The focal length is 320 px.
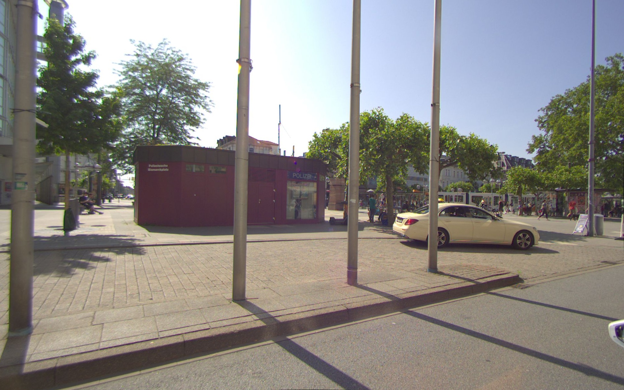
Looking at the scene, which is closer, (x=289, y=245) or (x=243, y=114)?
(x=243, y=114)

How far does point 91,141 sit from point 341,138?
33.3 feet

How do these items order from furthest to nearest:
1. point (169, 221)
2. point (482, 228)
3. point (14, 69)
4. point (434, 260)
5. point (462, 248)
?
point (169, 221) > point (482, 228) > point (462, 248) > point (434, 260) > point (14, 69)

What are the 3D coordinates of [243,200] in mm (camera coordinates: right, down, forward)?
(-995, 38, 4493)

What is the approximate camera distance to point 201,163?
45.5 ft

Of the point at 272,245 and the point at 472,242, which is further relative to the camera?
the point at 472,242

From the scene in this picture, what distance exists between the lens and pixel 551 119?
1545 inches

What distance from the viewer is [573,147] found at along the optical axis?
35.7 meters

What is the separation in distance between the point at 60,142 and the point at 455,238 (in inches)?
558

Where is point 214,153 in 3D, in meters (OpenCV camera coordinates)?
(-4.39, -1.85, 14.13)

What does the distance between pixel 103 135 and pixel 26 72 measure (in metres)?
9.18

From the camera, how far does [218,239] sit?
9720 millimetres

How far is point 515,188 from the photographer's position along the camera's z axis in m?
34.0

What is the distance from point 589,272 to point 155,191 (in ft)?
47.5

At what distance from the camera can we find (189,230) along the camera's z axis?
11453 millimetres

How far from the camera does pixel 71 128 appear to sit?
1176cm

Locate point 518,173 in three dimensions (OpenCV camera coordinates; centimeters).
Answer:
(2044, -232, 3202)

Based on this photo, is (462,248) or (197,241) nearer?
(197,241)

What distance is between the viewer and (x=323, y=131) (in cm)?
1915

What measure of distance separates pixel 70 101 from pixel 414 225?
12194 mm

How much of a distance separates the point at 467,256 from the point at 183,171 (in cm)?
1108

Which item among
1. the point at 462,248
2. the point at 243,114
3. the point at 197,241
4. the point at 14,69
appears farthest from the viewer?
the point at 462,248

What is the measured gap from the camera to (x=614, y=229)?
1702 cm
